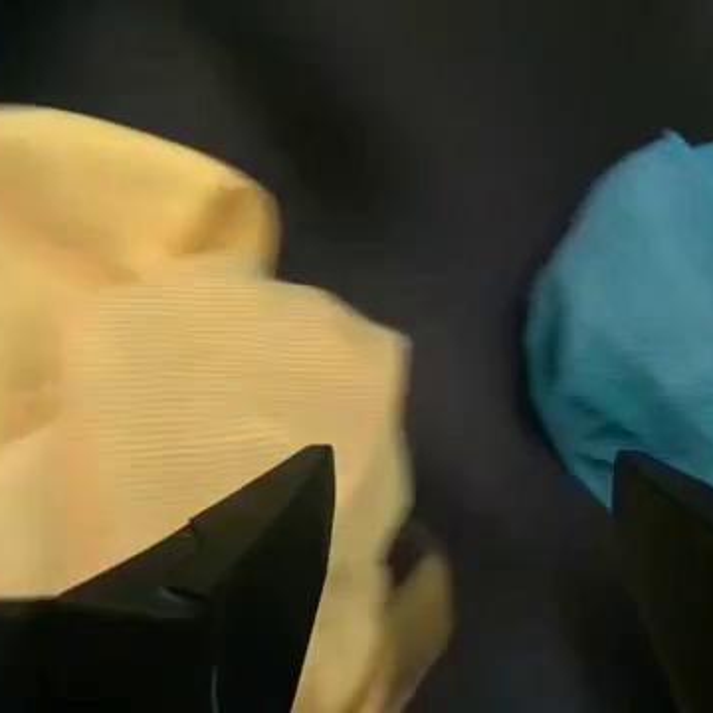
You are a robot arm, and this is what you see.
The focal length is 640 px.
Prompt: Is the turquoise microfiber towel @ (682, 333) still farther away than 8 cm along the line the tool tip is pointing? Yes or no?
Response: yes

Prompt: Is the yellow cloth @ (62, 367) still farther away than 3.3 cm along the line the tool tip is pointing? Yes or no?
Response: yes

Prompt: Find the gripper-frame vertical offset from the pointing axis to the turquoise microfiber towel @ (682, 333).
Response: 3.3 cm down

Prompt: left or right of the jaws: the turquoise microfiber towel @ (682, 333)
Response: right

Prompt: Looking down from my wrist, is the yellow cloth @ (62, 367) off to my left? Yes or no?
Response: yes

